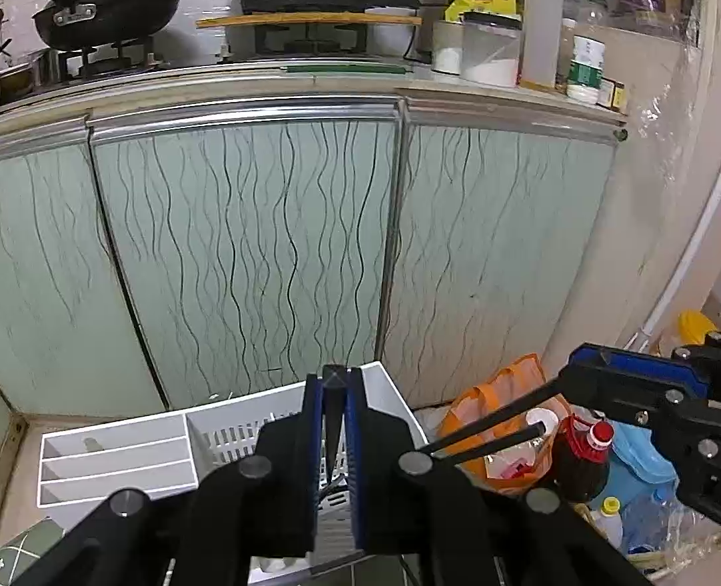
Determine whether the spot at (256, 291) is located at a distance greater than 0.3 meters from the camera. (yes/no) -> Yes
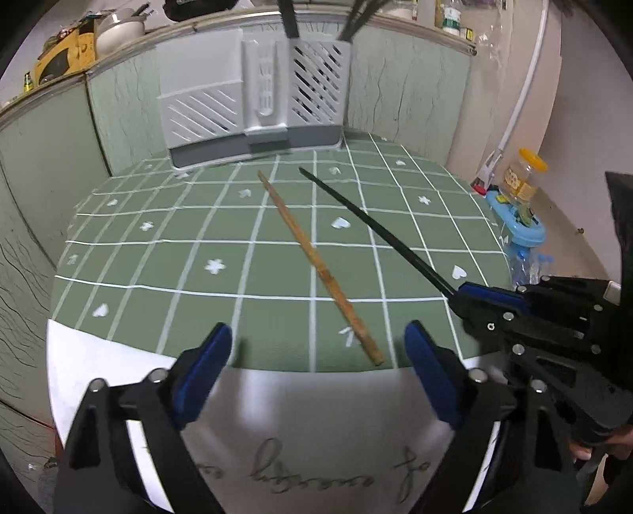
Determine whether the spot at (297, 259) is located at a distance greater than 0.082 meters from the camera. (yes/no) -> Yes
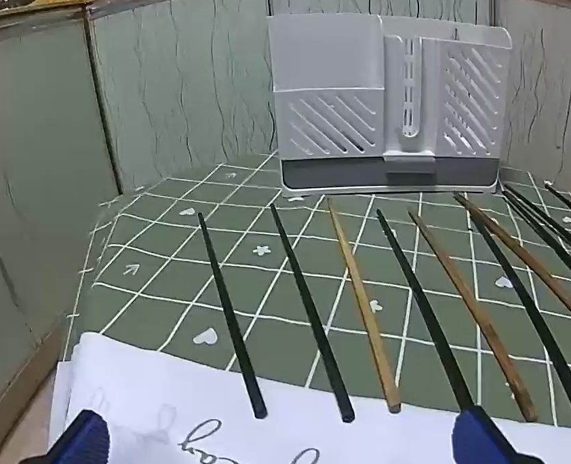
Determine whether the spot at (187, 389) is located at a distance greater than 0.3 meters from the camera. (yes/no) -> No
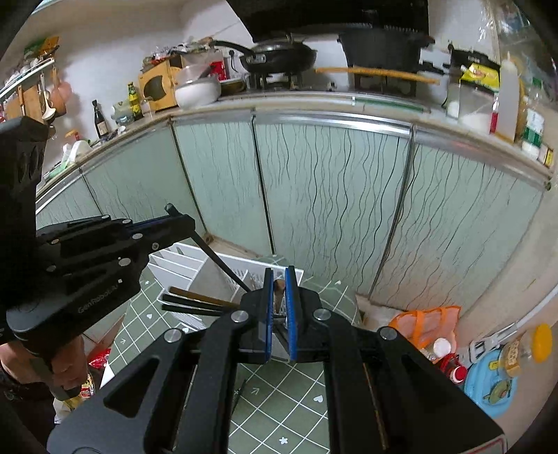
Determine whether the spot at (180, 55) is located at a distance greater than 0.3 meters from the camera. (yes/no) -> Yes
